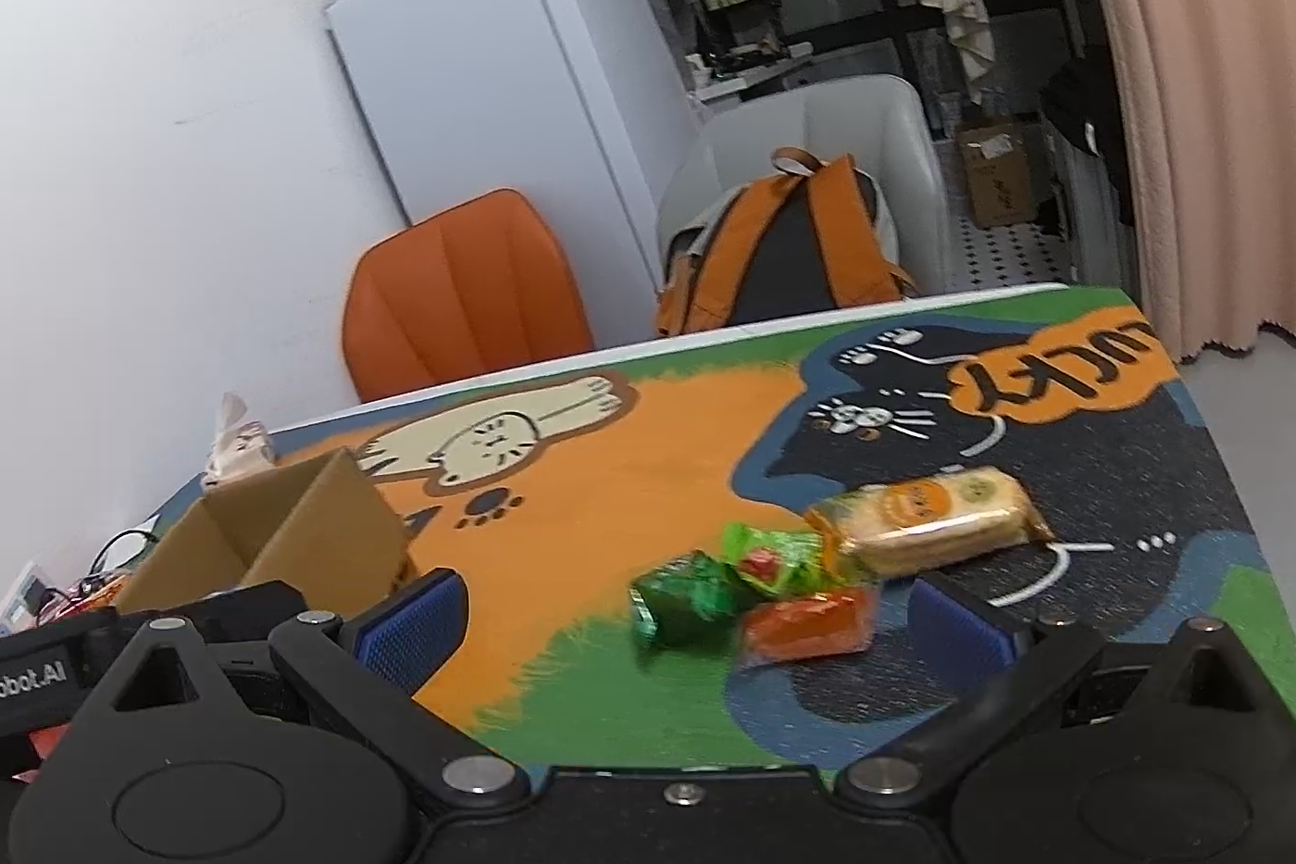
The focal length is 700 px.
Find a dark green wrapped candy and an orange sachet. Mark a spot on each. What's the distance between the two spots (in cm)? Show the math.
Dark green wrapped candy: pixel (682, 601), depth ~ 28.1 cm
Orange sachet: pixel (807, 629), depth ~ 25.6 cm
Offset across the image ~ 4.9 cm
Depth offset = 28.1 - 25.6 = 2.5 cm
Straight-line distance = sqrt(offset across the image**2 + depth offset**2) = sqrt(4.9**2 + 2.5**2) = 5.5 cm
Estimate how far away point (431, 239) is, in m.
1.260
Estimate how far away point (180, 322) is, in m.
0.905
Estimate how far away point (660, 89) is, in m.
1.352
